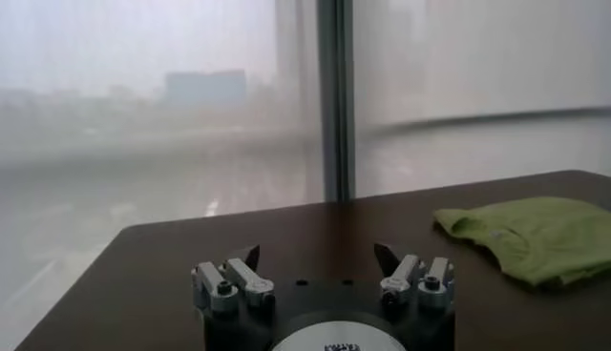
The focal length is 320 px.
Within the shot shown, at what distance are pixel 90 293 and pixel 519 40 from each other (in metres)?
1.195

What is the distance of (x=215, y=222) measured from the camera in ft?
2.272

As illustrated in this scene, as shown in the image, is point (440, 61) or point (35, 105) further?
point (440, 61)

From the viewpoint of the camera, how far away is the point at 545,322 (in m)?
0.352

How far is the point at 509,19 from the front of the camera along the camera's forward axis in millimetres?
891

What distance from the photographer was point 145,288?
1.536 feet

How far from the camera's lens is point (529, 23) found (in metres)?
0.900

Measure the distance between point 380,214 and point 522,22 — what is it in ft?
2.415

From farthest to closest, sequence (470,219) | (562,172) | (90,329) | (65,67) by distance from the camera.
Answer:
(562,172), (65,67), (470,219), (90,329)

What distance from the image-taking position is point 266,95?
2.698ft

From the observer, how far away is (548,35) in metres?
0.918

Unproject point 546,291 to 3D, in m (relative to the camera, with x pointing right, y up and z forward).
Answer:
(0.309, -0.148, 0.401)

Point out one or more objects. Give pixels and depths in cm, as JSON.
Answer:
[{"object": "T-shirt", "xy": [535, 236], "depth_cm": 51.1}]

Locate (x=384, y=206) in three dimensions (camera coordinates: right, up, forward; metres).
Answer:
(0.176, -0.067, 0.715)

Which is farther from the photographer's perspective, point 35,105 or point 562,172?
point 562,172

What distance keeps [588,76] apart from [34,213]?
160.0 cm

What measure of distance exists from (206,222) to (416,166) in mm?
641

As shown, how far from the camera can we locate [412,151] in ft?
3.143
